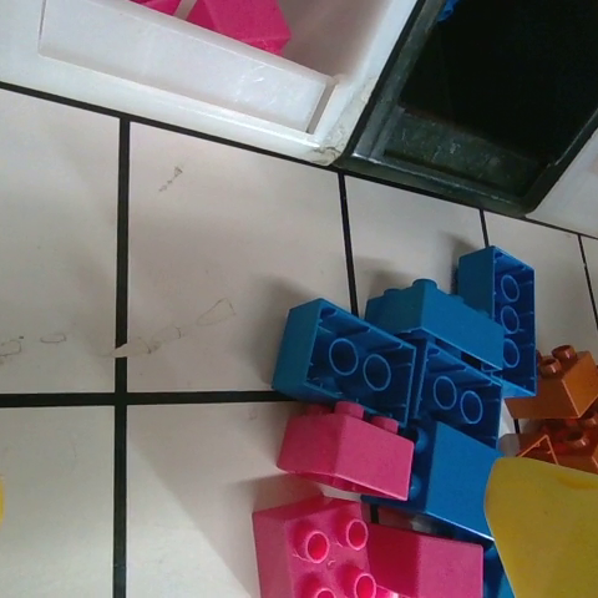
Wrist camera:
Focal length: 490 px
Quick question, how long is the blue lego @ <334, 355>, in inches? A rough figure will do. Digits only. 2
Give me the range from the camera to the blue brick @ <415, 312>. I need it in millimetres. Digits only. 185
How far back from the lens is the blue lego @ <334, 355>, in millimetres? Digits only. 177
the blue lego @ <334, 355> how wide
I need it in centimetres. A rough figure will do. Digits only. 3
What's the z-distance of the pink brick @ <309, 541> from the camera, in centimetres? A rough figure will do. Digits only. 15
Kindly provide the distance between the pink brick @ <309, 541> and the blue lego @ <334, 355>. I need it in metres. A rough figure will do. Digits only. 0.06
